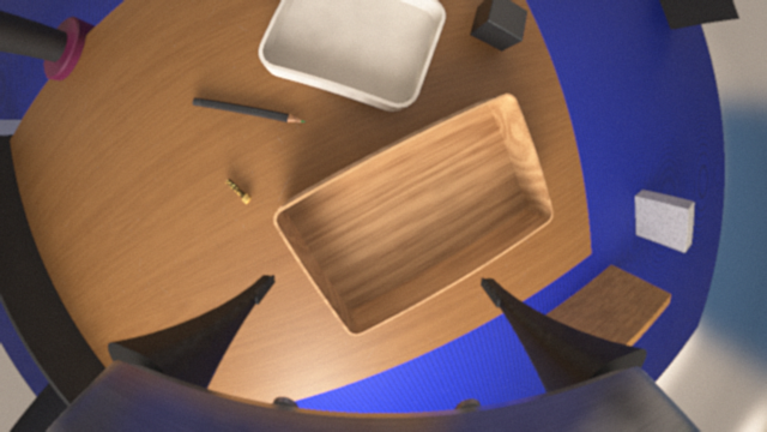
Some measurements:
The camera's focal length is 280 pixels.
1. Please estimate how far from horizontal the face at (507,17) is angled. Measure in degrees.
0 deg
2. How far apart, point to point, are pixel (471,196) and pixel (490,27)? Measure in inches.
7.0 inches
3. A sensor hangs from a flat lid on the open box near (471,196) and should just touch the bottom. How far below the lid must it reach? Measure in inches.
1.8 inches
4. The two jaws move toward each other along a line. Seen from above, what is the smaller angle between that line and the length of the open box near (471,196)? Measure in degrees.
28 deg
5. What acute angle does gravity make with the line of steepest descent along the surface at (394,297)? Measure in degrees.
0 deg
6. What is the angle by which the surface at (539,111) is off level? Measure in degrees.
0 deg
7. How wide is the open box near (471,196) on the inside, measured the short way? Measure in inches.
5.2 inches
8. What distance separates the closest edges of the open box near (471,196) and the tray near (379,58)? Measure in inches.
1.0 inches
